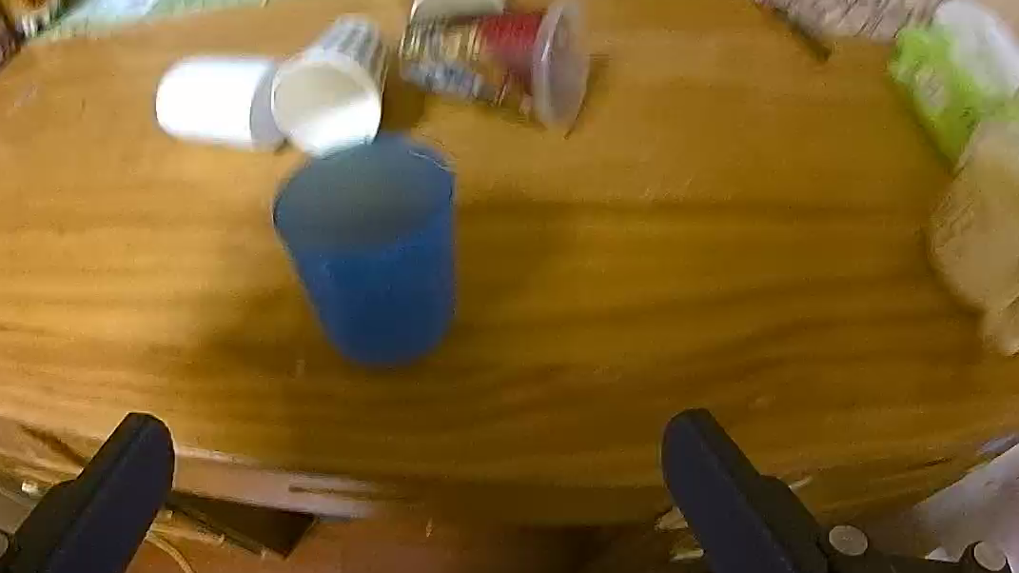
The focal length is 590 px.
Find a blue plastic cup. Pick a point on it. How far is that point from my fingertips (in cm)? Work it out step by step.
Where the fingertips would meet: pixel (427, 402), depth ≈ 12.9 cm
Blue plastic cup: pixel (365, 215), depth ≈ 21.5 cm
Forward = object depth − fingertip depth = 21.5 − 12.9 = 8.6 cm
Right of the fingertips ≈ -2.2 cm
Down from the fingertips ≈ -4.6 cm
Total distance = √(forward² + right² + down²) = √(8.6² + (-2.2)² + (-4.6)²) = 10.0 cm
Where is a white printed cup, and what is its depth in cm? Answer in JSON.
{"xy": [328, 90], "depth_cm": 35.5}
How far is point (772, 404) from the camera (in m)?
0.248
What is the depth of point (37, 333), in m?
0.310
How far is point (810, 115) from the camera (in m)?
0.379
